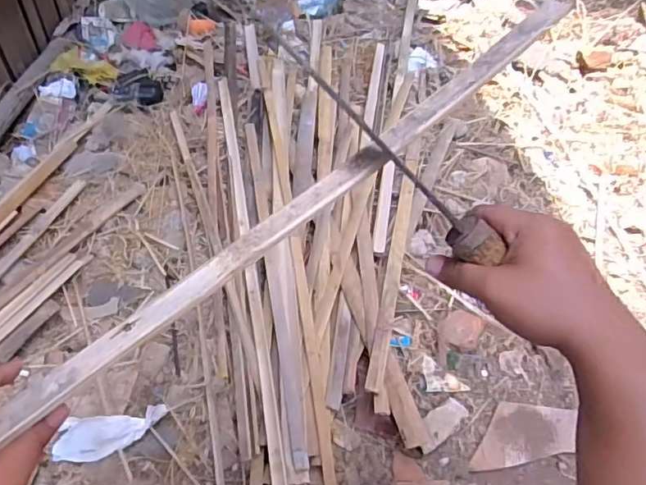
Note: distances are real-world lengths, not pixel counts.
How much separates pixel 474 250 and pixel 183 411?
55.1cm

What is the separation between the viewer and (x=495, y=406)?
83.5 centimetres

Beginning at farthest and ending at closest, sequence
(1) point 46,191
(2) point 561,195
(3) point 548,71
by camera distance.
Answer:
(3) point 548,71 > (2) point 561,195 > (1) point 46,191

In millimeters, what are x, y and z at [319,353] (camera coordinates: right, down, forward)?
(-10, 169, 796)

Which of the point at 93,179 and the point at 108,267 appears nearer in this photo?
the point at 108,267

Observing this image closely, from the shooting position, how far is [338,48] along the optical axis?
49.47 inches

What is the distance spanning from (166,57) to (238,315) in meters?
0.683

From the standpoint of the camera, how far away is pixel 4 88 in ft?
3.350

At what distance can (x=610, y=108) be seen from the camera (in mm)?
1209

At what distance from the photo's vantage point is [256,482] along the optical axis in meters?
0.720

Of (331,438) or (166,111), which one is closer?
(331,438)

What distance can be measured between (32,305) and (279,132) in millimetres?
557

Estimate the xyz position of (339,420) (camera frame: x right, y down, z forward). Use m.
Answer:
(0.021, 0.267, 0.789)

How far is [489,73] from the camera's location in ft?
1.419

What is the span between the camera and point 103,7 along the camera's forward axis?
4.004 ft

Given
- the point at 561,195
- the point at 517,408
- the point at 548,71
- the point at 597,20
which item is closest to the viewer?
the point at 517,408

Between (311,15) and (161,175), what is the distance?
62.8cm

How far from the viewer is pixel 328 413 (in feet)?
2.490

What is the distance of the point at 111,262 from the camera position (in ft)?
2.869

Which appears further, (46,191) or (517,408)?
(46,191)

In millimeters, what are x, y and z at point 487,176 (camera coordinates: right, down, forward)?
(318, -131, 1062)

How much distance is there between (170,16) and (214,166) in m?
0.537

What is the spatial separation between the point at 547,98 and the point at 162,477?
1090 mm
